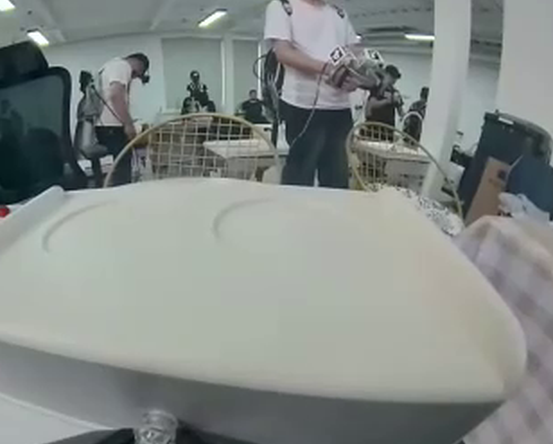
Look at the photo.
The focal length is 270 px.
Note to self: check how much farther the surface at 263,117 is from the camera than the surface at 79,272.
approximately 6281 mm
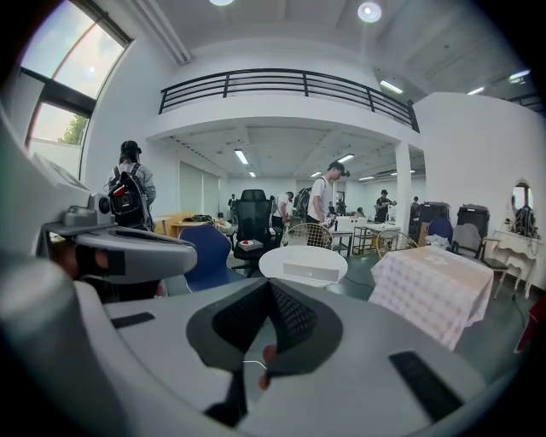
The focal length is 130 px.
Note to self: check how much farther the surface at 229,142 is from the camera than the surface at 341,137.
approximately 438 mm
